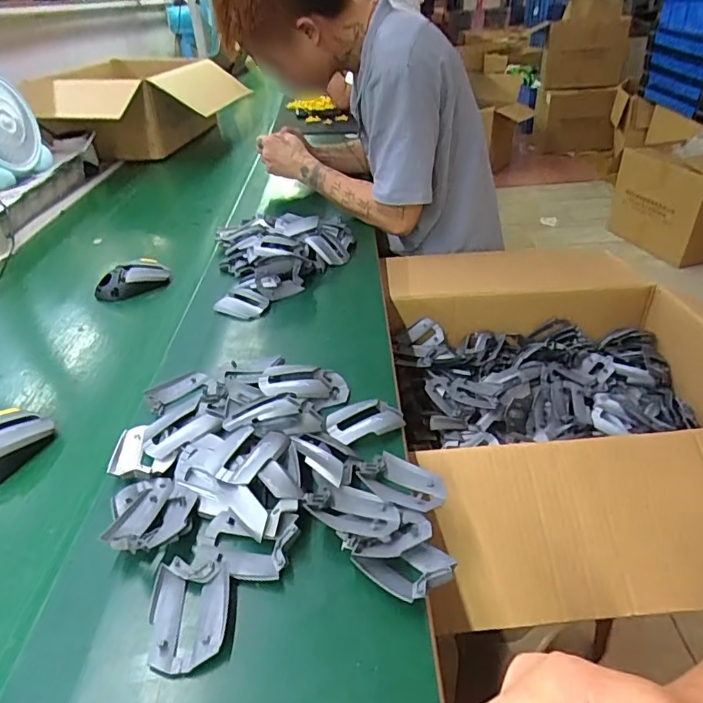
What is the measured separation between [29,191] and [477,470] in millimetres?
1088

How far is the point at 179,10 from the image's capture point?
7.845 feet

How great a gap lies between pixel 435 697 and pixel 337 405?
298 millimetres

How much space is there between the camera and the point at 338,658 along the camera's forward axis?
369 mm

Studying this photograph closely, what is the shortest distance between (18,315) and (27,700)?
826 mm

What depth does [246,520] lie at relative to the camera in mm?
435

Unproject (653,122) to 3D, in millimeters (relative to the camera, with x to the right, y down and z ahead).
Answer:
(1419, -1076, 2406)

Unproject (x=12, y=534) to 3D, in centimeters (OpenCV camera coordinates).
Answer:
(-30.5, 16.5, 46.1)

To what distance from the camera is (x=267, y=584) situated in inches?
16.12

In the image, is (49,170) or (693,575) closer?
(693,575)

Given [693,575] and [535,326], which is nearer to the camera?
[693,575]

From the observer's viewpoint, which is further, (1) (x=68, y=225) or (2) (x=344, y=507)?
(1) (x=68, y=225)

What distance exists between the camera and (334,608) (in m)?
0.395

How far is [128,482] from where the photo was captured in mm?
489

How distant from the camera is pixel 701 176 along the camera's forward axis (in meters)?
1.919

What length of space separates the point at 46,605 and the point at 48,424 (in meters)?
0.217

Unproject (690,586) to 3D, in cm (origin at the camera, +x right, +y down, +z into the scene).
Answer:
(32.7, 22.7, 49.4)

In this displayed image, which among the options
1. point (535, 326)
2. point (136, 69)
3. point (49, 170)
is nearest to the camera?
point (535, 326)

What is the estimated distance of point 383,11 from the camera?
97.6cm

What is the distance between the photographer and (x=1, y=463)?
0.517 metres

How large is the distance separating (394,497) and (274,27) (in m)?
0.808

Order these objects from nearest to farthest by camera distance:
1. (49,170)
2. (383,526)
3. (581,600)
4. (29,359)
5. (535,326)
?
1. (383,526)
2. (581,600)
3. (535,326)
4. (29,359)
5. (49,170)

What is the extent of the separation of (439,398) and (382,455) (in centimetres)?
29.4
